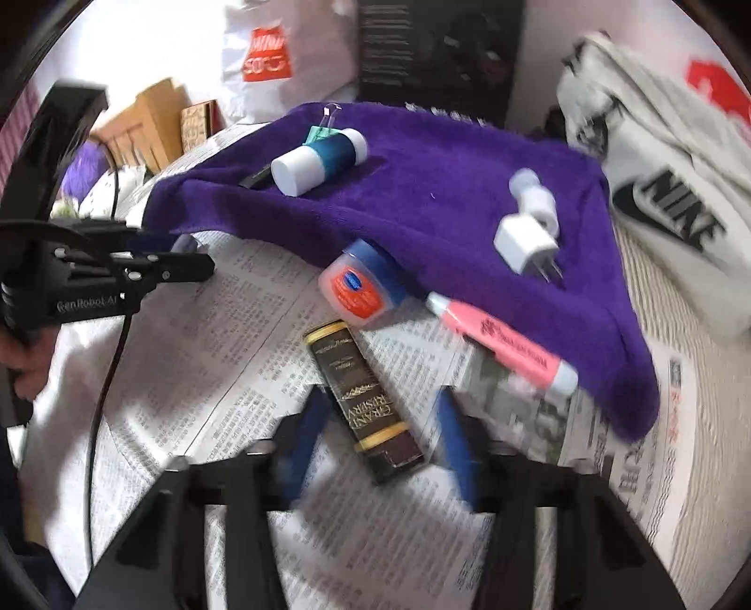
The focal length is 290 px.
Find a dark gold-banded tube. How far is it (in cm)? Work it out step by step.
Position in the image: (369, 399)
Edges: (340, 410), (383, 388)
Apparent size = sqrt((383 - 340)**2 + (410 - 388)**2) = 48 px
Actual size ~ 2.0 cm
Depth = focal length * actual size / apparent size = 290 * 2.0 / 48 = 12.1 cm
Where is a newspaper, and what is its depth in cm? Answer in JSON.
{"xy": [244, 338], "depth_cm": 14.3}
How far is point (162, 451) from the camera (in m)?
0.101
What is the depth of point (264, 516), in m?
0.052
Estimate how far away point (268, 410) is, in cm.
12.1
